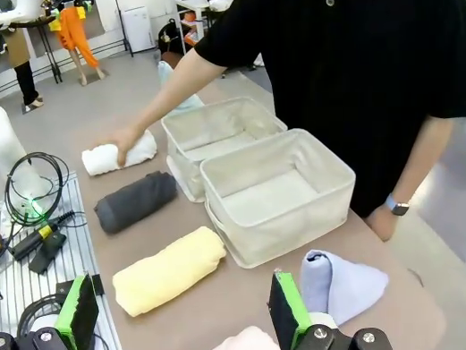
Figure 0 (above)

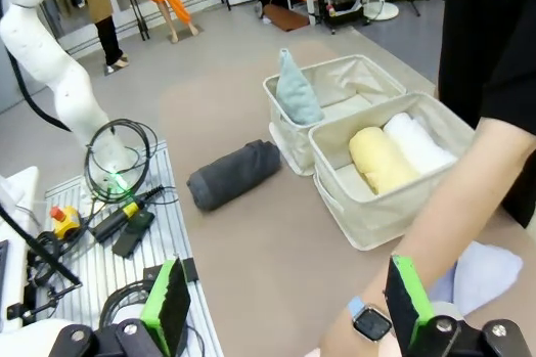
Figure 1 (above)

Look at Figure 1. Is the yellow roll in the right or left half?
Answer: Right.
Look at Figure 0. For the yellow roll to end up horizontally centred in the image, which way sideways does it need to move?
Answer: Right.
